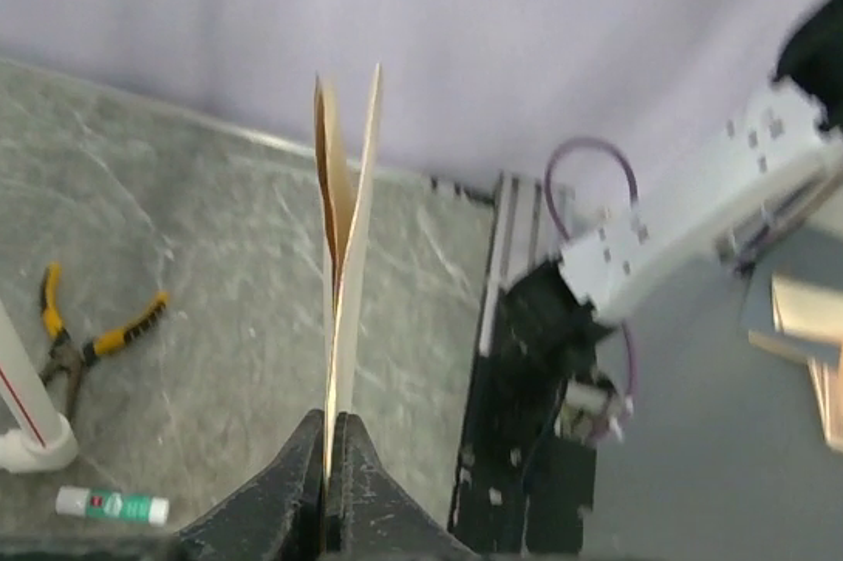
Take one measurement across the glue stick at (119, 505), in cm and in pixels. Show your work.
Real size: about 8.4 cm
Edge pixels: (56, 499), (167, 511)
Apparent size = sqrt((167 - 56)^2 + (511 - 499)^2) = 112 px
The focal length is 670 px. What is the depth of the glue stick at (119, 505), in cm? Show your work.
Depth = focal length * real size / apparent size = 670 * 8.4 / 112 = 50.2 cm
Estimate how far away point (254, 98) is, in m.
0.81
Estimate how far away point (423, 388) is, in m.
0.63
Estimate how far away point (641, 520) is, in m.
0.60
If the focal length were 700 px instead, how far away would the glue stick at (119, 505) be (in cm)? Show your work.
Depth = focal length * real size / apparent size = 700 * 8.4 / 112 = 52.5 cm
